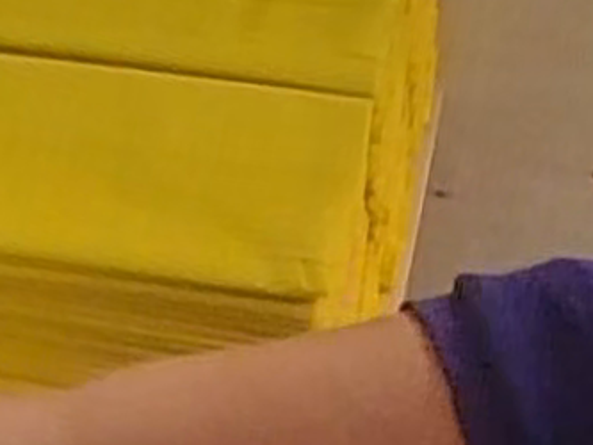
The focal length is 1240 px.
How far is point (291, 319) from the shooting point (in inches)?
21.52

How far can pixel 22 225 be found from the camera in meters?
0.546

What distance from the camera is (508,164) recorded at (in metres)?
0.984

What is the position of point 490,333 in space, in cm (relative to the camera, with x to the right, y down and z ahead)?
(5.2, 3.0, 35.0)

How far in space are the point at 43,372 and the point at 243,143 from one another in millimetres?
154

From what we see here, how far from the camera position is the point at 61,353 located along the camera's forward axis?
60.0cm

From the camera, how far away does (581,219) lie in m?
0.992

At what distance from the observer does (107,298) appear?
0.554 m

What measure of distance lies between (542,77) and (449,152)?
0.096 m

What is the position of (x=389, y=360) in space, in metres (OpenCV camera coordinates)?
(0.025, 0.038, 0.348)

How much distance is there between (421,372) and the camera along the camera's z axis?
34.5 cm

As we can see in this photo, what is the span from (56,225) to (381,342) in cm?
23.9

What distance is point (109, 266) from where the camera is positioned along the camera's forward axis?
0.538 m

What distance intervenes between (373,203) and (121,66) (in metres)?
0.164

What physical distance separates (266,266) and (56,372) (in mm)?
141

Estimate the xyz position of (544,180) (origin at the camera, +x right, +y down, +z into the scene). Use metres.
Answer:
(0.189, -0.033, 0.984)

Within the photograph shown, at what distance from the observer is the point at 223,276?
1.763 ft
